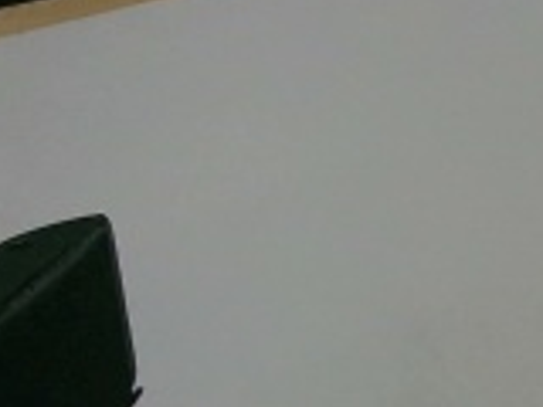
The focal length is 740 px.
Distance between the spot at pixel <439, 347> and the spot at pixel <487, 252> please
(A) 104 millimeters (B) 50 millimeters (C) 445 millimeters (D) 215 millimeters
(B) 50 millimeters
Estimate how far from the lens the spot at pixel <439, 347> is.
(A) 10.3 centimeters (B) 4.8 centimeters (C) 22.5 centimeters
(C) 22.5 centimeters
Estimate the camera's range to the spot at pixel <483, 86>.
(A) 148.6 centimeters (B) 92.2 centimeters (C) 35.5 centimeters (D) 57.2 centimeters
(C) 35.5 centimeters
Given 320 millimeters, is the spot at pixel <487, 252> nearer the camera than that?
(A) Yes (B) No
(A) Yes
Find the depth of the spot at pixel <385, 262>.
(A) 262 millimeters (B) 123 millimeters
(A) 262 millimeters
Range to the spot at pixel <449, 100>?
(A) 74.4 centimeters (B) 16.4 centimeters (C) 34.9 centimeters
(C) 34.9 centimeters
